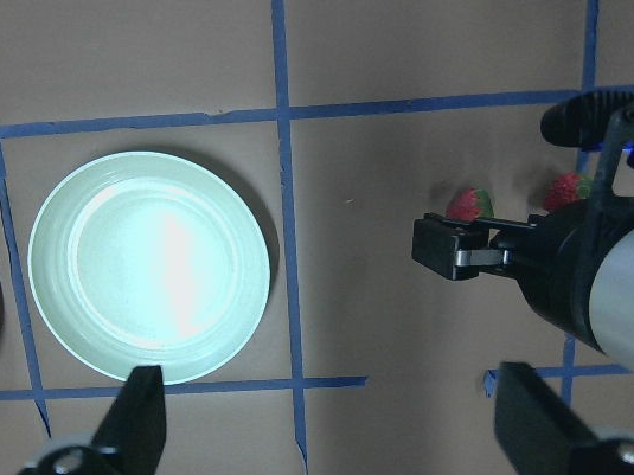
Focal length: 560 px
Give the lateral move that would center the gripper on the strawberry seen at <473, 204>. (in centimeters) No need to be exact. Right by 12 centimeters.
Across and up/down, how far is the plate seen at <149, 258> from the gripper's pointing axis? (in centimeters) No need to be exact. Left by 13 centimeters, down by 4 centimeters.
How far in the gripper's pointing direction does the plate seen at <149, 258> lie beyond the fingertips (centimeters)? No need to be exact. ~30 centimeters.
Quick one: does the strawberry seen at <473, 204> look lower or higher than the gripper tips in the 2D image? Higher.
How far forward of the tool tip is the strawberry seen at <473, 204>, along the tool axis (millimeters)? ~278 millimeters.
